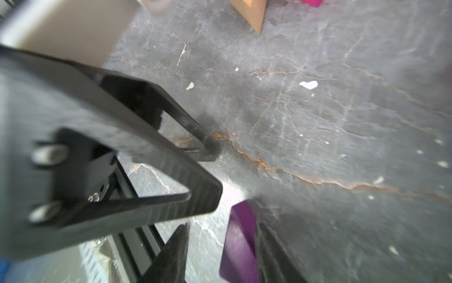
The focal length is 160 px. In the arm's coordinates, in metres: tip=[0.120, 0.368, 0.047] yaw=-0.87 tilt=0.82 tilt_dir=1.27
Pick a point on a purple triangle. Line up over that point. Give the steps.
Purple triangle: at (240, 244)
Spot straight below the gripper: (228, 227)
Offset right in the picture ≈ 0.009 m
Offset up in the picture ≈ -0.008 m
Picture right, in the arm's axes = (cos(yaw), sin(yaw)) = (cos(-0.87), sin(-0.87)) = (0.645, -0.764)
Picture up, in the arm's axes = (-sin(yaw), cos(yaw)) = (0.764, 0.645)
Move = offset right * picture right + offset up * picture up = 0.009 * (0.645, -0.764) + (-0.008) * (0.764, 0.645) = (0.000, -0.012) m
Goal = tip + move = (0.120, 0.368) + (0.000, -0.012) = (0.120, 0.356) m
Length of the move = sqrt(0.000^2 + (-0.012)^2) = 0.012 m
Lined up before moving (within 0.02 m)? 0.012 < 0.02, so yes
